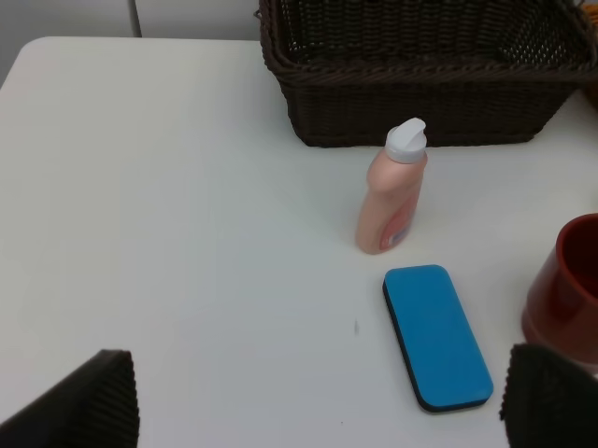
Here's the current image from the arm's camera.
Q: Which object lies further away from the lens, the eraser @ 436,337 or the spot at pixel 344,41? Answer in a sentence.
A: The spot at pixel 344,41 lies farther out.
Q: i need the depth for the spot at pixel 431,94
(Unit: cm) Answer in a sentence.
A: I'd say 50.1 centimetres.
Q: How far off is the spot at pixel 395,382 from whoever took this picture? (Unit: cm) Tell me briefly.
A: 40.7 centimetres from the camera.
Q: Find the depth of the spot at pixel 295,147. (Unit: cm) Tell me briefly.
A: Roughly 56.0 centimetres.
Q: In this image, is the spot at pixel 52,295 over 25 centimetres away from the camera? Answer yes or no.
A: yes
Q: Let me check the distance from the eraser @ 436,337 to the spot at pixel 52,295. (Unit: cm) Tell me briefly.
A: About 28.8 centimetres, straight-line.
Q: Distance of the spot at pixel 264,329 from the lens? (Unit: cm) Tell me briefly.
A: Close to 42.5 centimetres.
